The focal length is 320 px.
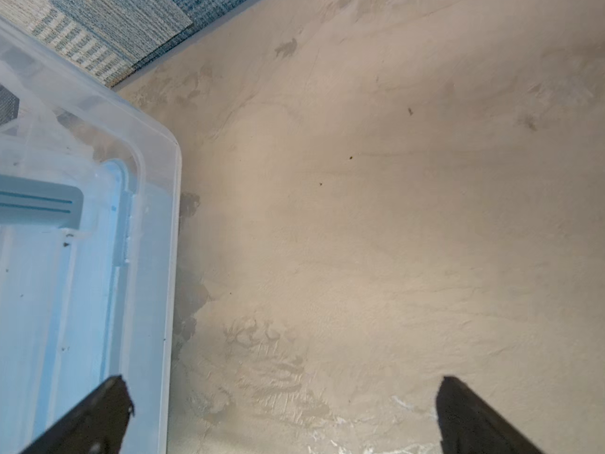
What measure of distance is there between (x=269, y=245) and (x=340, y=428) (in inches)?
4.77

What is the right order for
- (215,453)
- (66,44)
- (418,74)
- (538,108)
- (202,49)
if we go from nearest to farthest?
(538,108) → (418,74) → (215,453) → (202,49) → (66,44)

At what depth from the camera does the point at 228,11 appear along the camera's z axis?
0.365 metres

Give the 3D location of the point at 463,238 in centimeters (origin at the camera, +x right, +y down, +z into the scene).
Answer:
(8.7, 0.6, 18.0)

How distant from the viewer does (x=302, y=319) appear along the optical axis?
219mm

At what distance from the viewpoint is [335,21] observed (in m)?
0.254

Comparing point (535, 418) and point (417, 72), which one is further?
point (417, 72)

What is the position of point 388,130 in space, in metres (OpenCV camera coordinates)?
(0.057, -0.060, 0.214)

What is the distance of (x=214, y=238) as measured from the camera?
0.898 feet

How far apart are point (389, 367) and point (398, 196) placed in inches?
3.73

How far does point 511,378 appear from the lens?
15.9 cm

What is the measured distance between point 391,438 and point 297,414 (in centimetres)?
5.9

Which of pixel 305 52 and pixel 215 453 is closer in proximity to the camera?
pixel 215 453

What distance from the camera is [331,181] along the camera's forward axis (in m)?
0.228

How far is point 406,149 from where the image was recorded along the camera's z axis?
0.205m

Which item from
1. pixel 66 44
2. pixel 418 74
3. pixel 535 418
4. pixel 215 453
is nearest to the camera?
pixel 535 418

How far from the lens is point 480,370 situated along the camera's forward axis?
16.6 cm

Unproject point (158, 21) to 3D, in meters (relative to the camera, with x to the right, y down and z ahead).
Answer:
(-0.179, -0.239, 0.377)

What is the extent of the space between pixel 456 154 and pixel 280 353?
6.45 inches

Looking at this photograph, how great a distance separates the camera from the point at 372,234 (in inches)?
8.10

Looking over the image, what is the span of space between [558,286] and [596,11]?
0.438 feet

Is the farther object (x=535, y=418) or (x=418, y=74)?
(x=418, y=74)

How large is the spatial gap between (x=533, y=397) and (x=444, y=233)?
0.080 m
